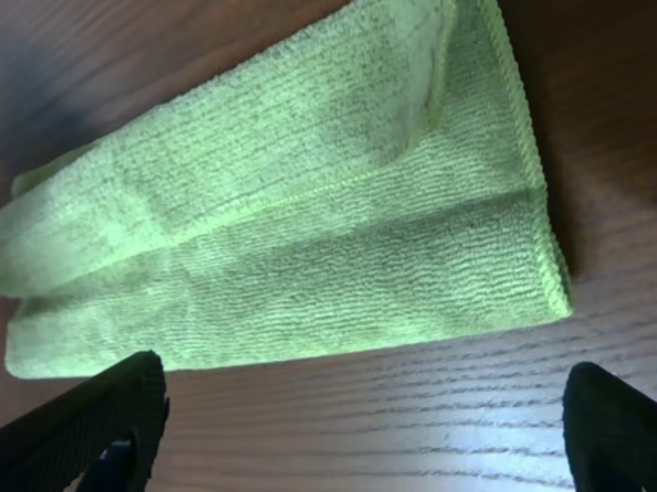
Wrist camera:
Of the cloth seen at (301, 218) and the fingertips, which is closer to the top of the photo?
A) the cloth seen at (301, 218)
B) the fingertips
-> A) the cloth seen at (301, 218)
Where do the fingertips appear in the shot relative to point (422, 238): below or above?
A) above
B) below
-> B) below
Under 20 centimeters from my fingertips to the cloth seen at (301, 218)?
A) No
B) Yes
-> B) Yes
